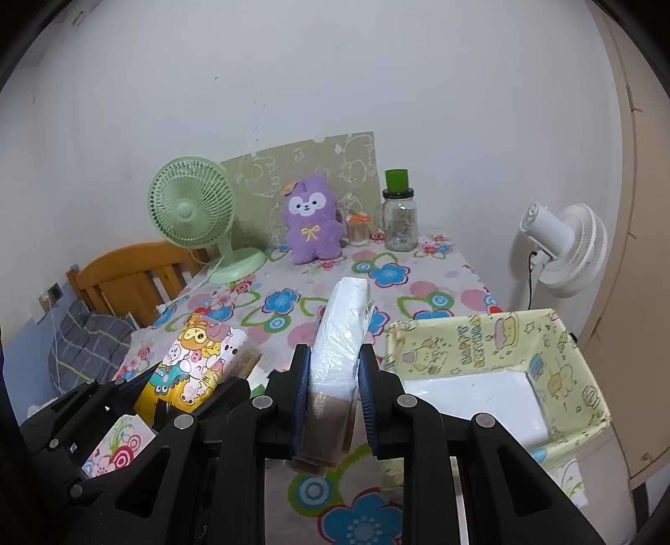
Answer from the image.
<question>depth of the point at x=443, y=110</question>
<answer>50.9cm</answer>
<question>depth of the point at x=318, y=499</question>
<answer>18.6cm</answer>
<question>depth of the point at x=156, y=302</question>
<answer>84.7cm</answer>
<question>depth of the point at x=467, y=281</question>
<answer>44.4cm</answer>
